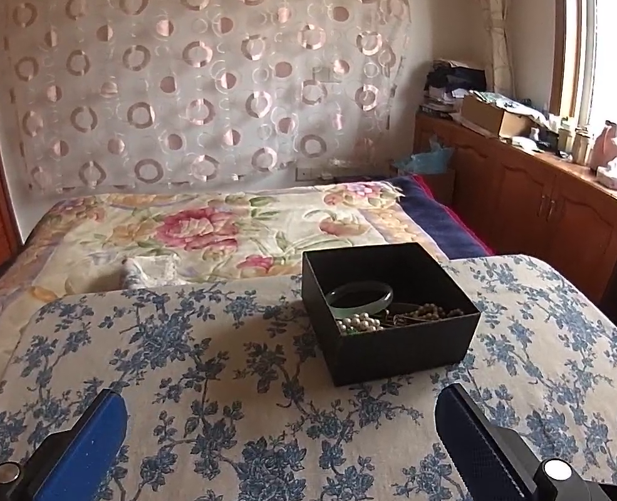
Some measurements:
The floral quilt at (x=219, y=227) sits 4 ft from the camera.
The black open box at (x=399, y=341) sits 1 ft from the camera.
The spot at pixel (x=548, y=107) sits 5 ft from the camera.
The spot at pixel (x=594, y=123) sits 5 ft from the camera.
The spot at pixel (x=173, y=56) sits 6 ft from the camera.
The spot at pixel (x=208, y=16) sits 6 ft from the camera.
